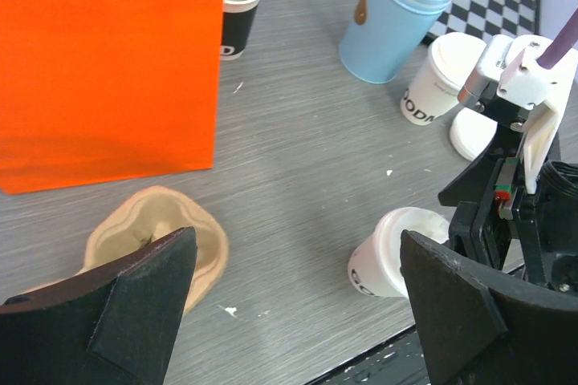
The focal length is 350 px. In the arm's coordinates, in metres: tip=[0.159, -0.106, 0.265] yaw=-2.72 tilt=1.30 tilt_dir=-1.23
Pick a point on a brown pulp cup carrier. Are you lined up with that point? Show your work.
Brown pulp cup carrier: pixel (157, 212)
Spot straight below the gripper: (239, 303)
Error right in the image ≈ -0.088 m
Error up in the image ≈ 0.073 m
Image right, in the arm's axes = (cos(yaw), sin(yaw)) = (cos(-2.72), sin(-2.72)) = (-0.912, -0.409)
Image up, in the arm's axes = (-sin(yaw), cos(yaw)) = (0.409, -0.912)
Move = error right × image right + error up × image up = -0.088 × (-0.912, -0.409) + 0.073 × (0.409, -0.912) = (0.110, -0.031) m
Target = tip + move = (0.159, -0.106) + (0.110, -0.031) = (0.269, -0.137) m
Length of the move = √(0.110² + (-0.031)²) = 0.114 m
Lined up (within 0.02 m)? 0.114 ≥ 0.02, so no
